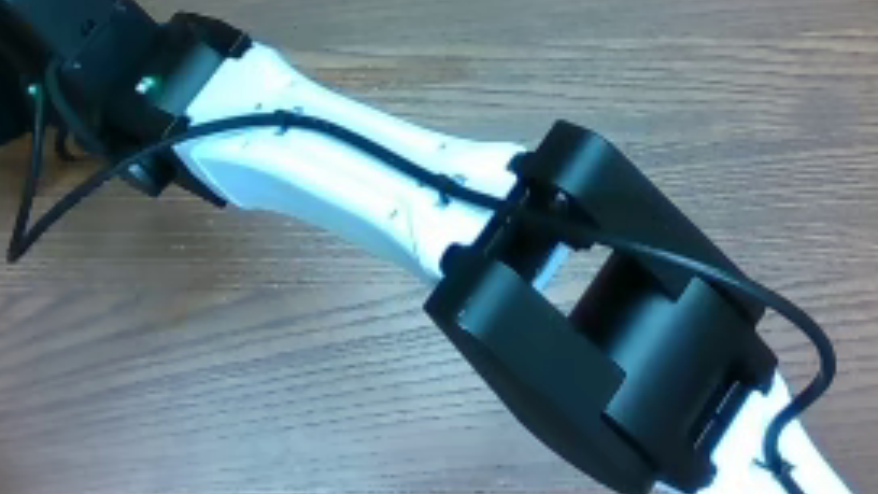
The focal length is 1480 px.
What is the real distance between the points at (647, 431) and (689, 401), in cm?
2.2
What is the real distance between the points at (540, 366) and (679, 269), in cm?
6.8
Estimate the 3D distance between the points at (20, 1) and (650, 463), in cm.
34.7
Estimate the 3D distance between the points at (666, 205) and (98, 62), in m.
0.296
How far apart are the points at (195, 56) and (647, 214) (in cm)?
23.5
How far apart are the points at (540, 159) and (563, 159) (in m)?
0.009
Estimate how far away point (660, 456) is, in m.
0.546
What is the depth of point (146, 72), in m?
0.692
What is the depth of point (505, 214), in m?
0.544
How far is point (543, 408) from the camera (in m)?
0.537
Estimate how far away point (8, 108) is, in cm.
81.8
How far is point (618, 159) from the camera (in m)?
0.539
